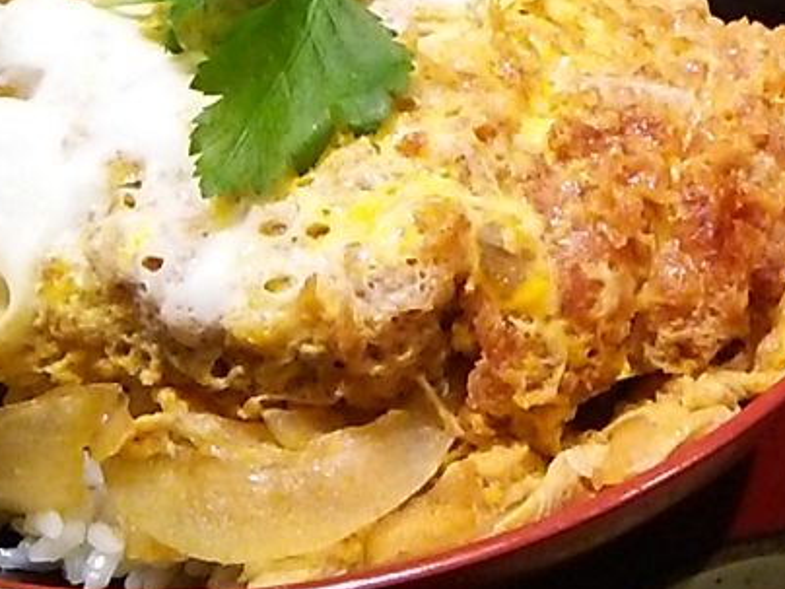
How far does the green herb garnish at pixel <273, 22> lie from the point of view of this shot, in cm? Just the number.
42.7
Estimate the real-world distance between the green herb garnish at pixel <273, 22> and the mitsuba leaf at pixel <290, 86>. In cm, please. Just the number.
1.3
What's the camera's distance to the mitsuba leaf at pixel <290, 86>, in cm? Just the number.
42.0
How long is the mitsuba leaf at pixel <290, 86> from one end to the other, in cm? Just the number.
3.9
